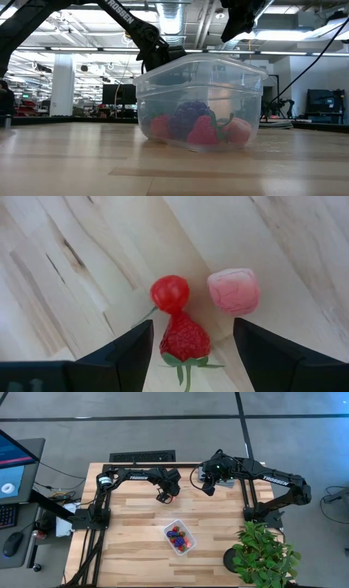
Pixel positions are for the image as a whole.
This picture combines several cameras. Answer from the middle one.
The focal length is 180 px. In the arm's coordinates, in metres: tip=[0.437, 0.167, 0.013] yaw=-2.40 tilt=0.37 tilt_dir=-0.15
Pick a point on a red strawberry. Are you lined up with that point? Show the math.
Red strawberry: pixel (184, 338)
Where the gripper would land: (192, 326)
Offset right in the image ≈ -0.003 m
Offset up in the image ≈ -0.006 m
Image right, in the arm's axes = (cos(yaw), sin(yaw)) = (cos(-2.40), sin(-2.40)) = (-0.737, -0.675)
Image up, in the arm's axes = (-sin(yaw), cos(yaw)) = (0.675, -0.737)
Move = offset right * image right + offset up * image up = -0.003 * (-0.737, -0.675) + (-0.006) * (0.675, -0.737) = (-0.002, 0.006) m
Goal = tip + move = (0.437, 0.167) + (-0.002, 0.006) = (0.435, 0.173) m
Length of the move = sqrt((-0.002)^2 + 0.006^2) = 0.006 m
Lined up (within 0.02 m)? 0.006 < 0.02, so yes
